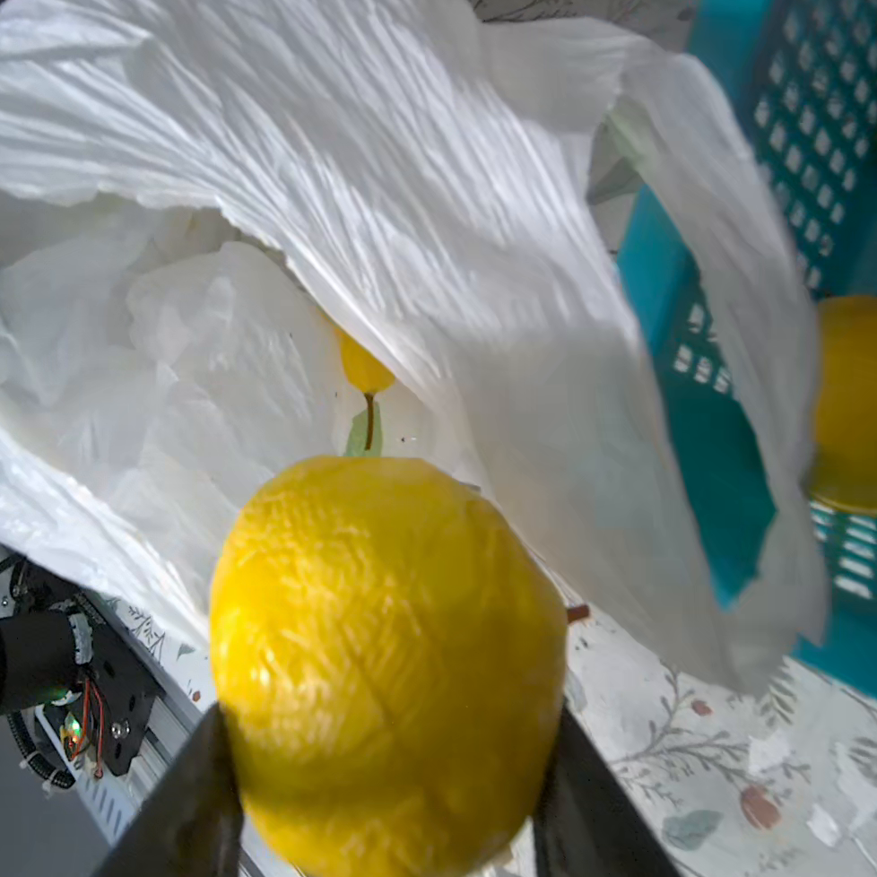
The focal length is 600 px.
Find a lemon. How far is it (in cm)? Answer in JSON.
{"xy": [381, 678], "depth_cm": 7.0}
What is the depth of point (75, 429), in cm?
13.0
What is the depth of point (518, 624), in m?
0.07
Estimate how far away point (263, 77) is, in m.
0.11
